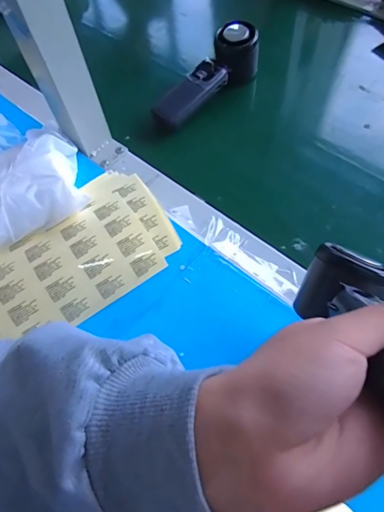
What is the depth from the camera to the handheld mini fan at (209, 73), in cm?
46.6
